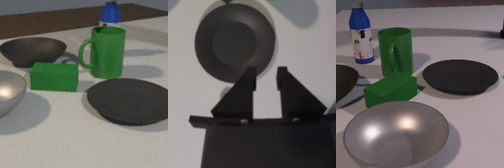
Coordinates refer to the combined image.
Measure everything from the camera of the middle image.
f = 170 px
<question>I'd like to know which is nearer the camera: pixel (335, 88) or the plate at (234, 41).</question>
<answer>The plate at (234, 41).</answer>
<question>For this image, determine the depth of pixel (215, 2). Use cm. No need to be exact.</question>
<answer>30 cm.</answer>
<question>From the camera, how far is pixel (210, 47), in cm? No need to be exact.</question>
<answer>33 cm.</answer>
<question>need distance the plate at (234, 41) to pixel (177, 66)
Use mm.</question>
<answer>139 mm.</answer>
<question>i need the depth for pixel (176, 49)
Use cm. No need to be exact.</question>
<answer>33 cm.</answer>
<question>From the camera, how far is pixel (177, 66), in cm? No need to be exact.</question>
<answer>34 cm.</answer>
